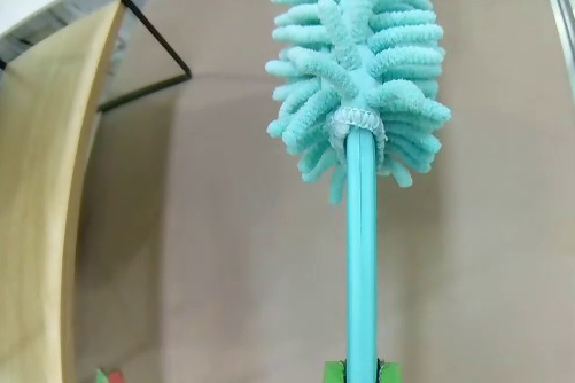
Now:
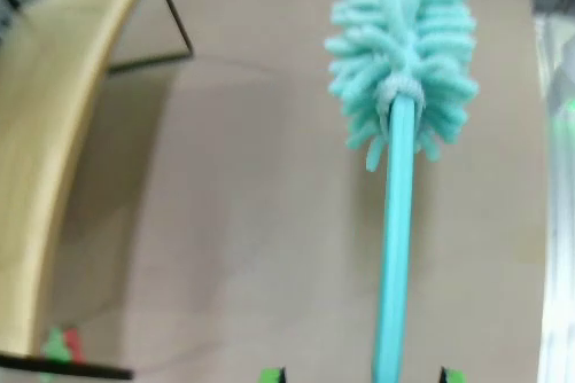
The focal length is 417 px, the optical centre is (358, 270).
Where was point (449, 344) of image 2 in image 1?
[494, 350]
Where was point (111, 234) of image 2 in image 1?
[139, 273]
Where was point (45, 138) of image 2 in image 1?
[46, 202]
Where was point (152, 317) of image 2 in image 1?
[189, 352]
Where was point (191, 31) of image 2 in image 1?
[182, 54]
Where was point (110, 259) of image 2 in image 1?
[142, 299]
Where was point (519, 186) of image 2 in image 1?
[553, 166]
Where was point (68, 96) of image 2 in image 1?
[60, 156]
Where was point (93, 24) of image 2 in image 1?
[74, 73]
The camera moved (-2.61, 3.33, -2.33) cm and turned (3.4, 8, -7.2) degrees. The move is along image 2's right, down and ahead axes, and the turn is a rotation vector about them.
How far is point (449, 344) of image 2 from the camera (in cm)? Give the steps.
Match in image 1: (494, 350)
Lens distortion: too large to triangulate
Depth by eye ≈ 38.2 cm
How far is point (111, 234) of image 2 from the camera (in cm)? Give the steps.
Match in image 1: (139, 273)
Lens distortion: too large to triangulate
Depth by eye ≈ 40.7 cm
